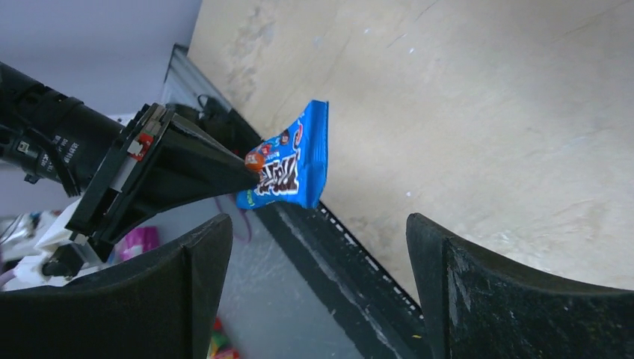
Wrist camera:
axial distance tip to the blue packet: 0.06 metres.
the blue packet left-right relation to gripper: Left.
